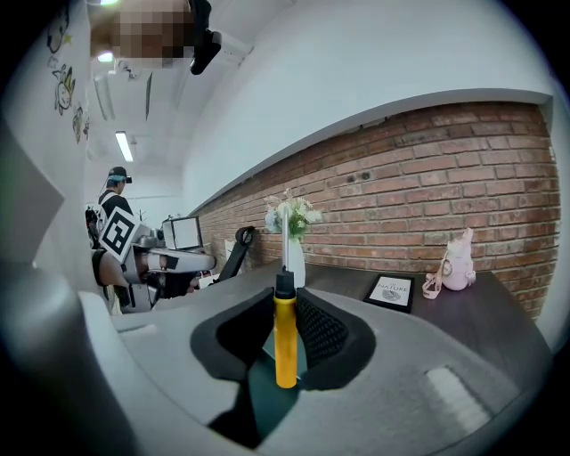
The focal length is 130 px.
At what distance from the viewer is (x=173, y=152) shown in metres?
2.695

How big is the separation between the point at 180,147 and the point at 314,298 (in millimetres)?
4089

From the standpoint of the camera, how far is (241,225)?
134.0cm

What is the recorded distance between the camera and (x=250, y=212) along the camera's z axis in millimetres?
1195

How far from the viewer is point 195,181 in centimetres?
213.3

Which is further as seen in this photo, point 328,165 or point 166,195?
point 166,195

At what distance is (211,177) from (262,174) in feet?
2.860

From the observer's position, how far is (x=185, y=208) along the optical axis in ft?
10.445

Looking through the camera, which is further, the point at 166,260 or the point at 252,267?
the point at 252,267

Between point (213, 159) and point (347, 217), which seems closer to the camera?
point (347, 217)

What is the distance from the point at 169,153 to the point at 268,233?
382.4 centimetres

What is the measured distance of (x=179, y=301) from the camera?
45.7 cm

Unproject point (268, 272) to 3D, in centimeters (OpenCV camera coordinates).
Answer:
(-8.8, 28.2, 74.1)

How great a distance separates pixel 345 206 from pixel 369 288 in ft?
1.245

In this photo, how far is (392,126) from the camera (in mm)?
405

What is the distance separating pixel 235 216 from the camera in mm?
1420

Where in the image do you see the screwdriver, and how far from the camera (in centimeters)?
[285, 343], 10.0 centimeters

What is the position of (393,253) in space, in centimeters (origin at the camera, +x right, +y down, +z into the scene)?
(47.5, 13.0, 48.6)
